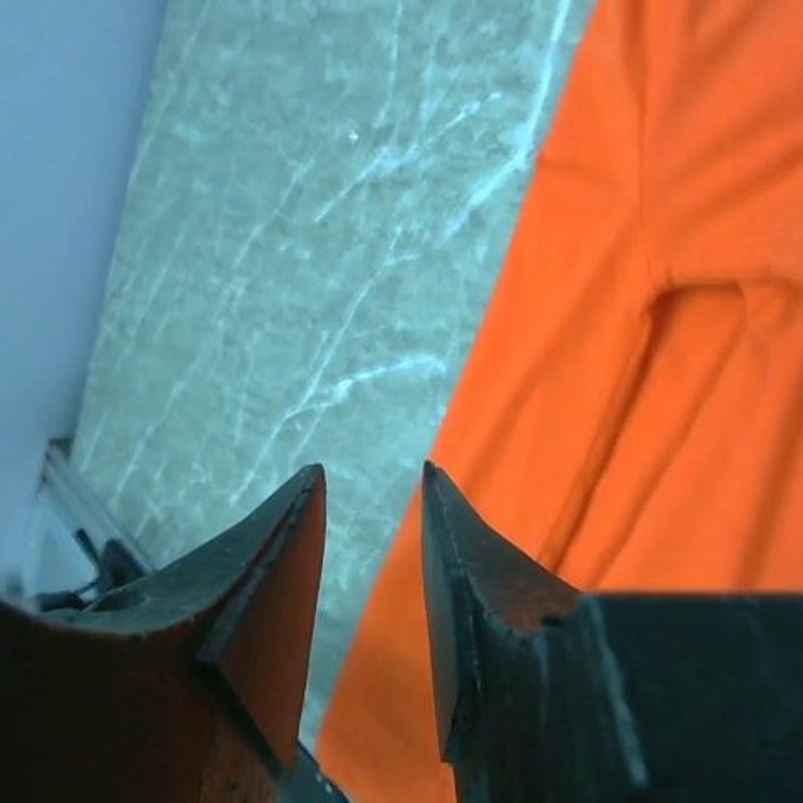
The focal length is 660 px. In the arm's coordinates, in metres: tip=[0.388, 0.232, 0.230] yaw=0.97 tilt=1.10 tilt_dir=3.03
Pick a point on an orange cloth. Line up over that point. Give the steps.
Orange cloth: pixel (685, 410)
Going straight down, the gripper lands at: (692, 449)
Gap right in the picture ≈ -0.004 m
Gap up in the picture ≈ 0.018 m
Picture right, in the arm's axes = (cos(yaw), sin(yaw)) = (cos(0.97), sin(0.97)) = (0.565, 0.825)
Picture up, in the arm's axes = (-sin(yaw), cos(yaw)) = (-0.825, 0.565)
Move = gap right * picture right + gap up * picture up = -0.004 * (0.565, 0.825) + 0.018 * (-0.825, 0.565) = (-0.017, 0.007) m
Target = tip + move = (0.388, 0.232) + (-0.017, 0.007) = (0.371, 0.239) m
Length of the move = sqrt((-0.017)^2 + 0.007^2) = 0.018 m
Lined up already (within 0.02 m)? 0.018 < 0.02, so yes
